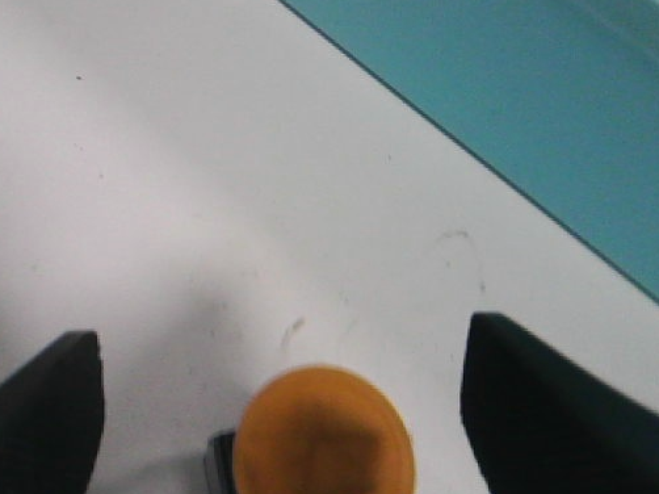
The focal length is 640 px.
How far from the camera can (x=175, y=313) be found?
0.765 feet

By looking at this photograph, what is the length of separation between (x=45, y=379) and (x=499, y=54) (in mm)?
210

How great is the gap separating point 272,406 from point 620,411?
7.2cm

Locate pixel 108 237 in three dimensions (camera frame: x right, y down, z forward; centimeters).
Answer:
(-8.3, -0.4, 23.9)

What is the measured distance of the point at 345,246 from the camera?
0.263 meters

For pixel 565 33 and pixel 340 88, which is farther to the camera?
pixel 340 88

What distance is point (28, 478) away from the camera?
0.281 feet

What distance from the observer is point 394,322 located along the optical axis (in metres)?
0.252

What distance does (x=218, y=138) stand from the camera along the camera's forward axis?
10.68 inches

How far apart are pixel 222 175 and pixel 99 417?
16.2cm

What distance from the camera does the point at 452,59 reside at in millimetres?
265

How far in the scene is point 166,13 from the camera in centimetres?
29.4

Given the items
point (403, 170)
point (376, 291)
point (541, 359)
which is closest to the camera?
point (541, 359)

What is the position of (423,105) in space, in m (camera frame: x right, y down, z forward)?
(0.043, -0.064, 0.294)

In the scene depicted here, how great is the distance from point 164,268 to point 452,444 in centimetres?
12.3

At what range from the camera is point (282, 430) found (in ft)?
0.438

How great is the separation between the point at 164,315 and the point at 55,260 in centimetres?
4.4

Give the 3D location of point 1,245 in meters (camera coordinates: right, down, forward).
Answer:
(-0.118, -0.001, 0.227)

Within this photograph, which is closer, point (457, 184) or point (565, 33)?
point (565, 33)

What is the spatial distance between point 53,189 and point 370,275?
128mm

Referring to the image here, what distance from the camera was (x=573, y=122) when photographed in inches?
9.79

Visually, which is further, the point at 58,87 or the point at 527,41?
the point at 58,87

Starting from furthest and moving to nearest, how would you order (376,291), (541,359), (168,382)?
(376,291)
(168,382)
(541,359)
